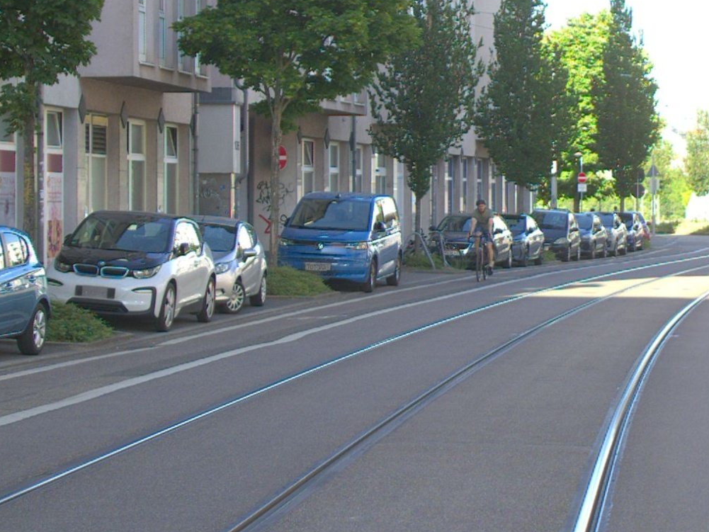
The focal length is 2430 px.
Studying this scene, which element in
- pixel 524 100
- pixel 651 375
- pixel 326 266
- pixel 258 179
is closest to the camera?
pixel 651 375

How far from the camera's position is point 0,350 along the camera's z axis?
2765cm

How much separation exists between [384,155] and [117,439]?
50.6m

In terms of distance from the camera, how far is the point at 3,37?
100.0 feet

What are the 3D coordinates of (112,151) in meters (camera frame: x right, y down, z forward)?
(-4.43, -2.08, 44.52)

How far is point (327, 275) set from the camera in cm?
4477

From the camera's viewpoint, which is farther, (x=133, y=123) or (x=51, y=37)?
(x=133, y=123)

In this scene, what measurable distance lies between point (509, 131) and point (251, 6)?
29438 mm

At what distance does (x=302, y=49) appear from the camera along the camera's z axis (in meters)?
44.8

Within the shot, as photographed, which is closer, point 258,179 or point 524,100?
point 258,179

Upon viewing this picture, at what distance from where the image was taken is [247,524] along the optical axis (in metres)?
11.7

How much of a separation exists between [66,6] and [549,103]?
43.4 metres

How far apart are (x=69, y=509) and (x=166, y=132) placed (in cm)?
3635

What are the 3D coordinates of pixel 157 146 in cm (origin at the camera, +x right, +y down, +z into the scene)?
(-391, -237, 4823)

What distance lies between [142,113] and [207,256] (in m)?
12.1

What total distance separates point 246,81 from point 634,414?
35.5 m

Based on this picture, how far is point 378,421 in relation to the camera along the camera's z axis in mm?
17275

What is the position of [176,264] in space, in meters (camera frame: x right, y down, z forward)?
(-2.42, -0.02, 33.09)

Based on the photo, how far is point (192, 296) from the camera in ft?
109

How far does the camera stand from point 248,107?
52812 millimetres

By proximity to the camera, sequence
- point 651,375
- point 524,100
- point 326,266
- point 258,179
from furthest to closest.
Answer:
point 524,100
point 258,179
point 326,266
point 651,375

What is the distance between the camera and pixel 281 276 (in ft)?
132

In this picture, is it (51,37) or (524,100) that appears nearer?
(51,37)
